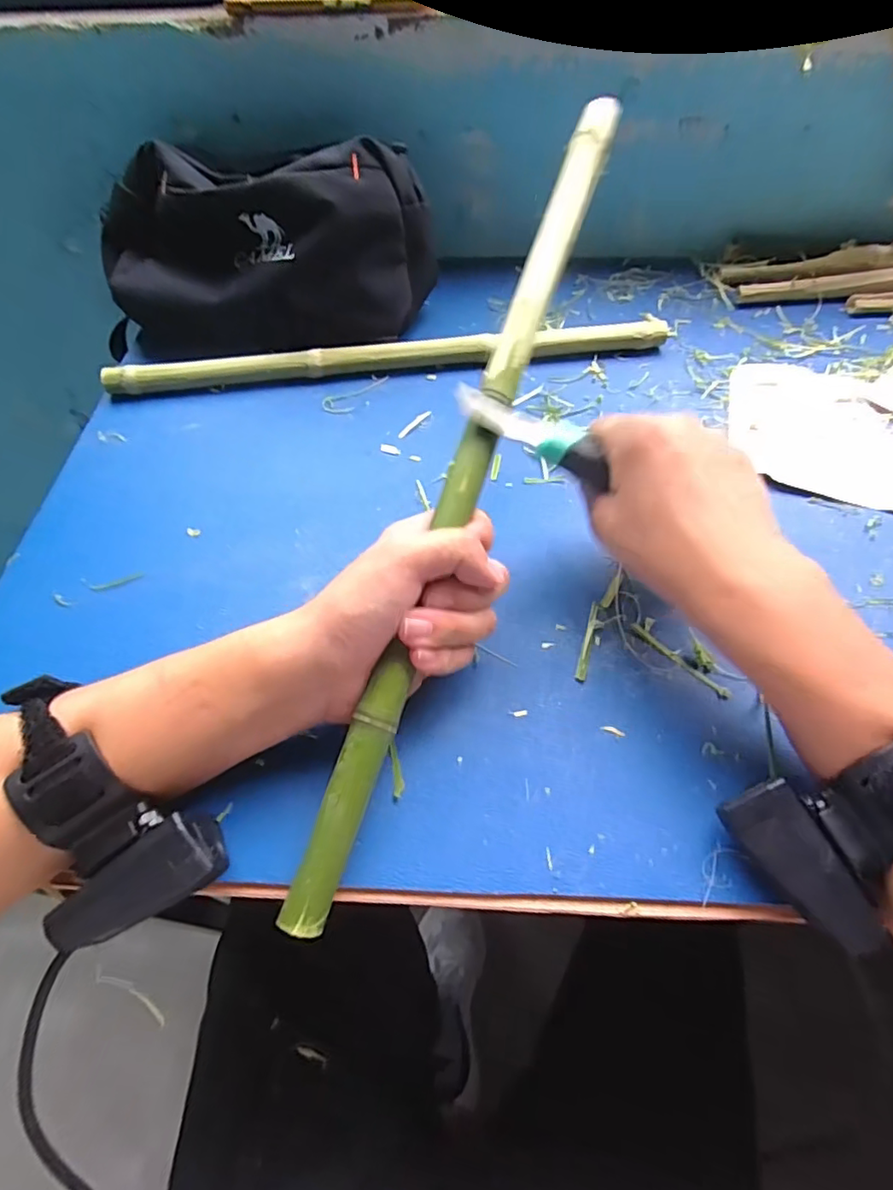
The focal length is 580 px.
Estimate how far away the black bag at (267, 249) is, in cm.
48.8
